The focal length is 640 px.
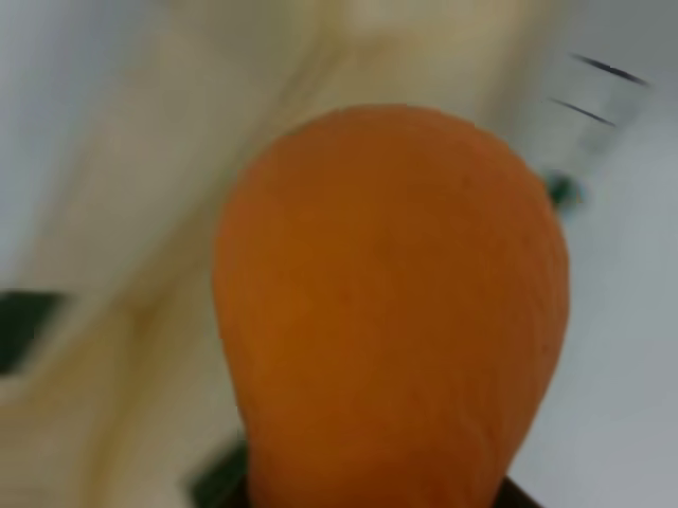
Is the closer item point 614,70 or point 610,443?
point 610,443

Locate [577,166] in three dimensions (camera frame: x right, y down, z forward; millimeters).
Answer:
(128, -48, 353)

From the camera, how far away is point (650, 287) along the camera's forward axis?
1.068 ft

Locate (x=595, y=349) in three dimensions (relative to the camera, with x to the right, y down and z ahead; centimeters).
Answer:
(12.9, 4.8, 32.9)

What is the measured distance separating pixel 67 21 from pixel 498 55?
0.265 m

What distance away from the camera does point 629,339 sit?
32.4cm

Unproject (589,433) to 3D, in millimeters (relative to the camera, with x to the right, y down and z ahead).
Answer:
(40, 29, 105)

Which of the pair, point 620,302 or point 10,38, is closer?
point 620,302

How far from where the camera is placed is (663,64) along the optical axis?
1.136 feet

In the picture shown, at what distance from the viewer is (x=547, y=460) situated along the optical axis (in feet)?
1.054

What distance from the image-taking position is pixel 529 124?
0.362m

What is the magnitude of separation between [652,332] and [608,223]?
2.34 inches

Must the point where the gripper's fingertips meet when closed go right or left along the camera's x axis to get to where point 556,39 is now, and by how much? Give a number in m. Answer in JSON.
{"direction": "right", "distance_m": 0.118}

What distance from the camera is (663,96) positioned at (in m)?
0.343

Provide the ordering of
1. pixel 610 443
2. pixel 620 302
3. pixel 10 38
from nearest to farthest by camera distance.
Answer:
pixel 610 443, pixel 620 302, pixel 10 38

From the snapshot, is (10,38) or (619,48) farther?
(10,38)

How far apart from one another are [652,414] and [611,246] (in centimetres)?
8.5

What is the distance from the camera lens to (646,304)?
32.5 centimetres

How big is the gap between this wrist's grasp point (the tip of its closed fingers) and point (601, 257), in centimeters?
25.6

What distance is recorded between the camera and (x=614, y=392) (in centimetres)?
32.1

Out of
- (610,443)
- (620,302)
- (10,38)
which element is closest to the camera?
(610,443)

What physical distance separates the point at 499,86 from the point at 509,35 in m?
0.027

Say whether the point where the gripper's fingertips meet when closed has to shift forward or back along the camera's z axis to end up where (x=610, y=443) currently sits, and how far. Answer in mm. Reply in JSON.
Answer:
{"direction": "back", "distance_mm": 22}

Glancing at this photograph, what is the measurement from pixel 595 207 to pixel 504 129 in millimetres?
64

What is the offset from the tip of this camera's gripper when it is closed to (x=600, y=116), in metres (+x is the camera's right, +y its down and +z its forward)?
(0.138, -0.105, 0.234)

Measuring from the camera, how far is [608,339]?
328 mm

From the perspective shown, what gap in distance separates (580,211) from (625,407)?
0.867 feet
